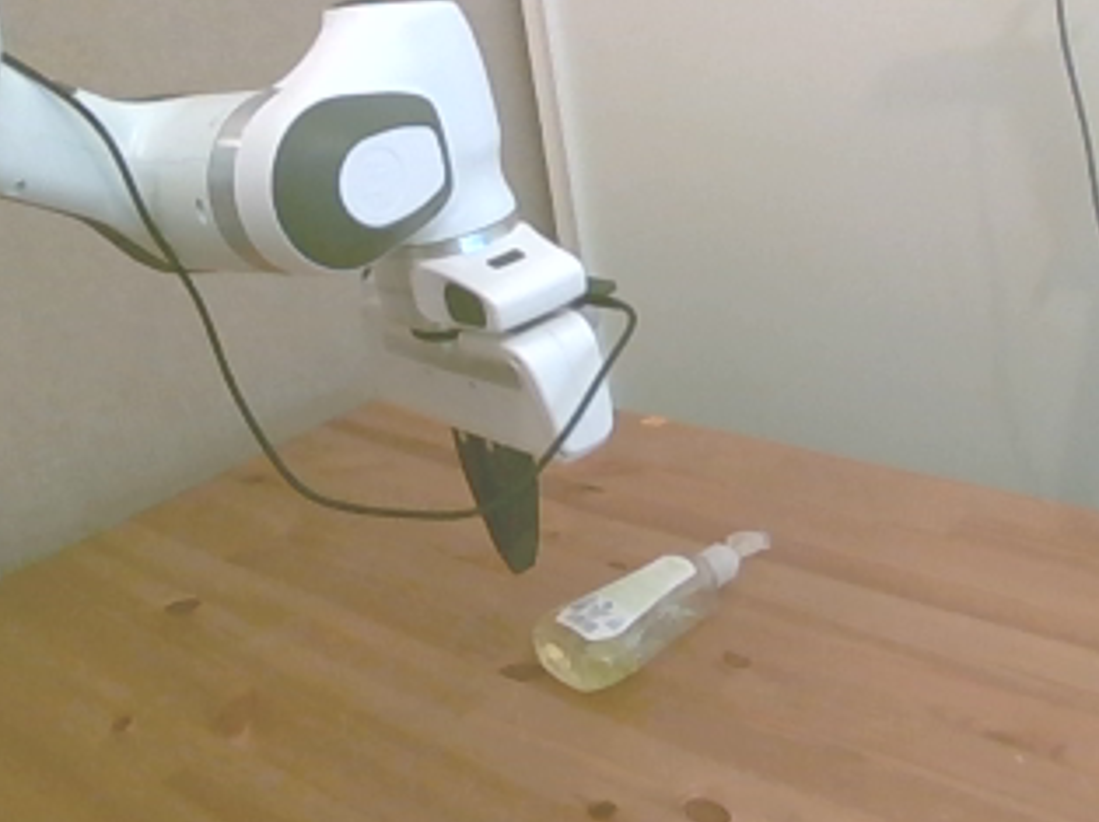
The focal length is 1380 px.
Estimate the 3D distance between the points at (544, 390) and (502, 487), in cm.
11.5
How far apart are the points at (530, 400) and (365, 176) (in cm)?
15.6
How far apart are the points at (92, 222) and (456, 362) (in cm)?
21.0
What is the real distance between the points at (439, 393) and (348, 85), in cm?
21.3
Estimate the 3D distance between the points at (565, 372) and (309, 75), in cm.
20.1
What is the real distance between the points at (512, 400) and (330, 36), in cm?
21.7
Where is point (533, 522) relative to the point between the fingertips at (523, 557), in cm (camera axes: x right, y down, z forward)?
0.7, -2.4, -1.1
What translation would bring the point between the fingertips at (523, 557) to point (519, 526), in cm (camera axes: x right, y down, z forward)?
-0.1, -2.3, -1.9
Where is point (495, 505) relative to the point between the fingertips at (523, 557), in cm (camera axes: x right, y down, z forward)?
-1.5, -3.6, -2.0
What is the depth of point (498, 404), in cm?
76.7
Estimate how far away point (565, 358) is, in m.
0.730
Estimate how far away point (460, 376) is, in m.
0.790
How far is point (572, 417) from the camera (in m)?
0.731
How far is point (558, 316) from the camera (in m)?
0.741
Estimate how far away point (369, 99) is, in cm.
68.3
